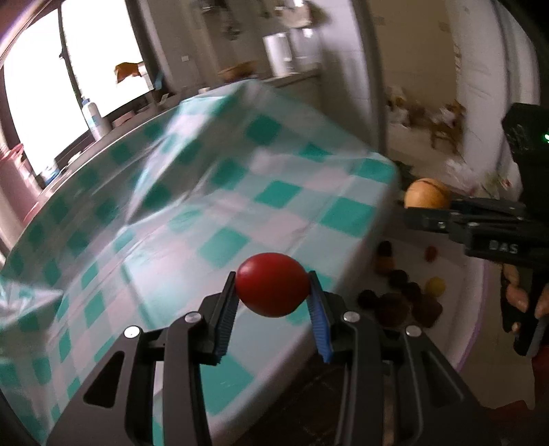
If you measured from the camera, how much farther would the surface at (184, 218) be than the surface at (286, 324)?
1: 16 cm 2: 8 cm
1
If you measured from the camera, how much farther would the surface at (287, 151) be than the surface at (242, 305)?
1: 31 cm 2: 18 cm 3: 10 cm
2
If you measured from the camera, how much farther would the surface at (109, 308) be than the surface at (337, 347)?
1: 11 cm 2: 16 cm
2
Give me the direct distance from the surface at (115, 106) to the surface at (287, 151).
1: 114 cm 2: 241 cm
1
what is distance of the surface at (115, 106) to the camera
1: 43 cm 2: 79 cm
2
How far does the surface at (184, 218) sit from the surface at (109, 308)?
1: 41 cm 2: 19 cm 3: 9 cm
2
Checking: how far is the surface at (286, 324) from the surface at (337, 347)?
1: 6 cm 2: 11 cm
2
